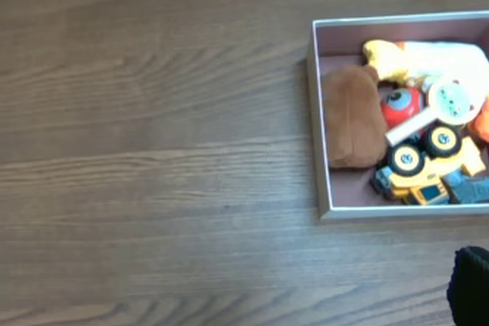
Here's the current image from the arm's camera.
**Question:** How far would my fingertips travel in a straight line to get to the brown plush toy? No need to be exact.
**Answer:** It measures 15 inches.

